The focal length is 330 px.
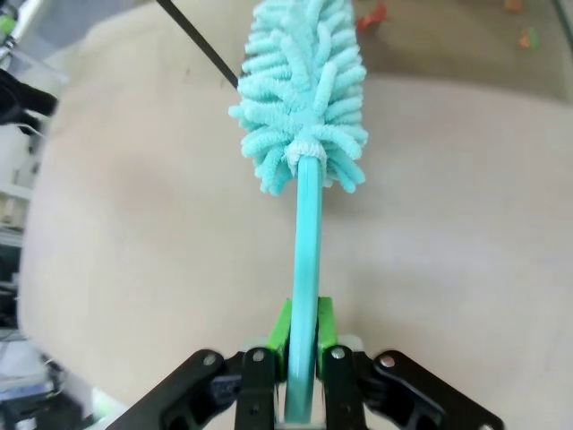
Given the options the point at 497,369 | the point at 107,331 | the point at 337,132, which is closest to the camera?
the point at 337,132

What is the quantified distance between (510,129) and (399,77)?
11.7cm

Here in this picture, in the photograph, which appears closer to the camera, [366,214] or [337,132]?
[337,132]

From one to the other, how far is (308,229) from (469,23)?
1.012 feet

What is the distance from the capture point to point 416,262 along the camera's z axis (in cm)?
25.2

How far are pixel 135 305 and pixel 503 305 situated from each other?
1.289 ft

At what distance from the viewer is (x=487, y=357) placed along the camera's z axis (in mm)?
213

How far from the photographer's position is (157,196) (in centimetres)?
37.8

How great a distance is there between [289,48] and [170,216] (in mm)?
273

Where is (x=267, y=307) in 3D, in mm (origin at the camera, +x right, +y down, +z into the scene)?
(-10, 78, 300)

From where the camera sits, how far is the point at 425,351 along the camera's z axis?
0.778ft

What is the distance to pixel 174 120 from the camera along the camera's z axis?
385 mm

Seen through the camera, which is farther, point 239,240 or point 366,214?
point 239,240

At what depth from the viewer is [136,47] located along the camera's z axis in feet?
1.494

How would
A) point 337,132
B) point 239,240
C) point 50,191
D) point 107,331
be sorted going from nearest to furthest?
point 337,132, point 239,240, point 107,331, point 50,191

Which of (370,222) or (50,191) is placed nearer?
(370,222)

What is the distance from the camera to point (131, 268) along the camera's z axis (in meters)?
0.382

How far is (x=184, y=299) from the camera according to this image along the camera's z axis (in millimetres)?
340

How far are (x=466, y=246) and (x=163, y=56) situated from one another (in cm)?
45.7

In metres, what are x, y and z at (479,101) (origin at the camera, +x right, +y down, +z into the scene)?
(0.183, -0.111, 0.243)

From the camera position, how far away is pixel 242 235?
12.67 inches

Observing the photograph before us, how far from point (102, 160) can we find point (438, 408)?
0.501 metres

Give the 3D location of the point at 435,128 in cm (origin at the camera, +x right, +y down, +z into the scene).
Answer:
(14.0, -8.5, 25.8)
